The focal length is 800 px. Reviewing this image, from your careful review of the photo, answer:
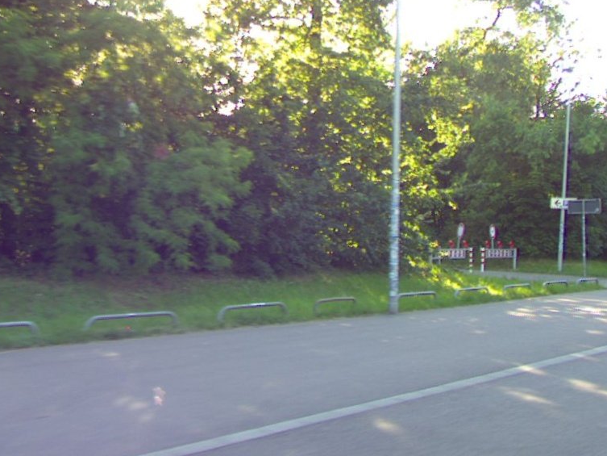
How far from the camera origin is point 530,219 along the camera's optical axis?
3995cm

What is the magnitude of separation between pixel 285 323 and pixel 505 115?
95.1 ft

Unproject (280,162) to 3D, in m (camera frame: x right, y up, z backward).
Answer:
(-0.70, 1.73, -22.46)

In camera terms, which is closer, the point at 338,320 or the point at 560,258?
the point at 338,320

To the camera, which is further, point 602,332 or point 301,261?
point 301,261

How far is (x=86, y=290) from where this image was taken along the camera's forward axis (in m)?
15.7

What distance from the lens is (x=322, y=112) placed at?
80.5 feet

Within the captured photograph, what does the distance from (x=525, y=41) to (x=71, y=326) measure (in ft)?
117

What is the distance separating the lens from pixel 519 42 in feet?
142

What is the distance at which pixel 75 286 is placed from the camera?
16.1 m

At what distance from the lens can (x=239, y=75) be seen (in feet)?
70.2

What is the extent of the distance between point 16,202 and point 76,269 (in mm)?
2649

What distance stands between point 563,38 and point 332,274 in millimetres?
24651

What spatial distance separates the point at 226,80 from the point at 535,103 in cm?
3117

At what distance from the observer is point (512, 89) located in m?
44.7

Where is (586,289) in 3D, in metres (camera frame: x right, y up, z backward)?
(7.87, -1.71, -25.38)

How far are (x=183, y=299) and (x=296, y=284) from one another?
433 cm

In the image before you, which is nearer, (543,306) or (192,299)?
(192,299)

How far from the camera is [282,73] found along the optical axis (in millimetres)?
25238

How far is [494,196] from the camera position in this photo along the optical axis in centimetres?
4025

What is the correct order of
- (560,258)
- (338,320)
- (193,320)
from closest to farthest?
1. (193,320)
2. (338,320)
3. (560,258)

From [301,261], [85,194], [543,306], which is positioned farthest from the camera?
[301,261]

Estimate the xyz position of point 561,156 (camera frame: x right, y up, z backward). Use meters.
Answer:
(11.34, 3.11, -39.91)
